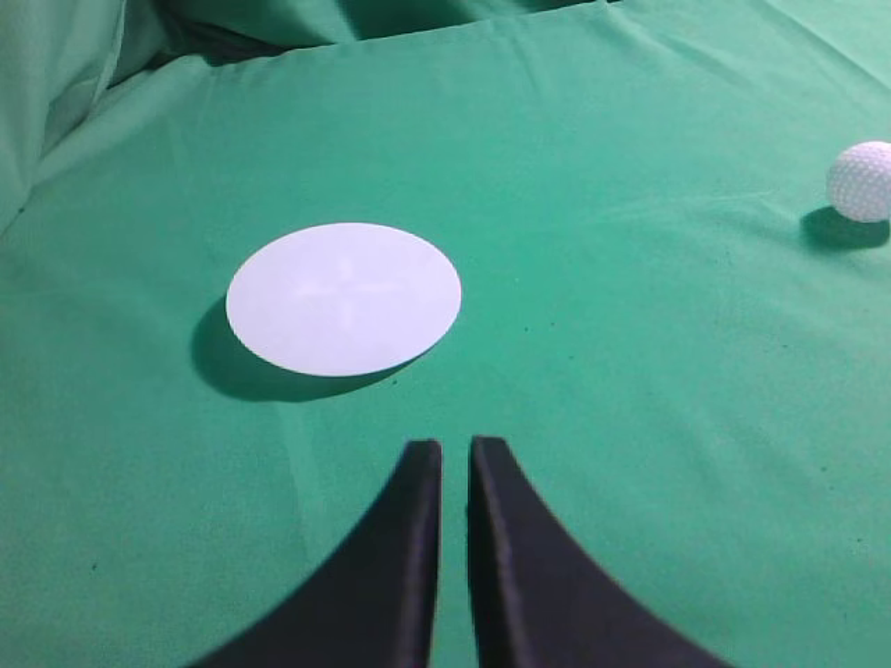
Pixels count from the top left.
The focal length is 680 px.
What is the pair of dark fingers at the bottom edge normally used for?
gripping and picking things up
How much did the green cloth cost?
I can't tell from the photo what the cloth cost.
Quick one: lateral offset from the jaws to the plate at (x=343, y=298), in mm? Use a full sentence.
To line the gripper up with the plate at (x=343, y=298), it needs to move 56 mm left.
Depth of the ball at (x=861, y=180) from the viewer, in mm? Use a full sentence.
The ball at (x=861, y=180) is at a depth of 331 mm.
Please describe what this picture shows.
A flat white disc that looks like a plate and a pale pinkish textured ball are on a green cloth, with two dark gripper fingers at the bottom.
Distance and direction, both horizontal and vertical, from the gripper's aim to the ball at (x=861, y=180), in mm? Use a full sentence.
To line the gripper up with the ball at (x=861, y=180), it should move 195 mm right and 12 mm up.
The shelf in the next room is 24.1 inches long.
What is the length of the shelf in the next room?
24.1 inches
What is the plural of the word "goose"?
The plural of "goose" is "geese".
